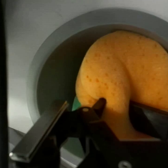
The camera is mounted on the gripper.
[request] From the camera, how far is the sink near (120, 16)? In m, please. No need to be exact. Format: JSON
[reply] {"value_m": 0.13}
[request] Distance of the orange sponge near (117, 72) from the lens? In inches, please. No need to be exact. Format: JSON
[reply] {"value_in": 5}
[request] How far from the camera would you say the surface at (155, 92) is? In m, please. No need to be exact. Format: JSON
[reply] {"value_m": 0.13}
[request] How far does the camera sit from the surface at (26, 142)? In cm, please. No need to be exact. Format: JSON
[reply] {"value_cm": 9}
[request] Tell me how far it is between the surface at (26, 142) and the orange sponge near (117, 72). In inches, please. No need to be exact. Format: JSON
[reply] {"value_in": 3}
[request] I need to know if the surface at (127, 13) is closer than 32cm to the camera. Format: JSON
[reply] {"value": true}
